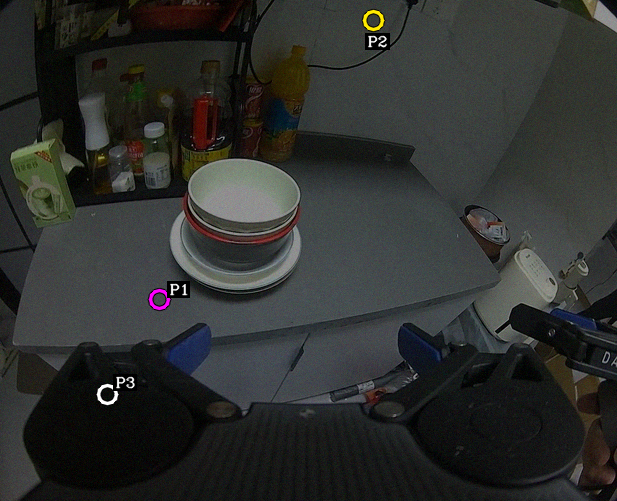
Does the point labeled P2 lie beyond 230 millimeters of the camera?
Yes
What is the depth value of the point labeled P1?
369 millimeters
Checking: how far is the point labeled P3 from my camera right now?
54 millimeters
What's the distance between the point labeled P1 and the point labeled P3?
354 millimeters
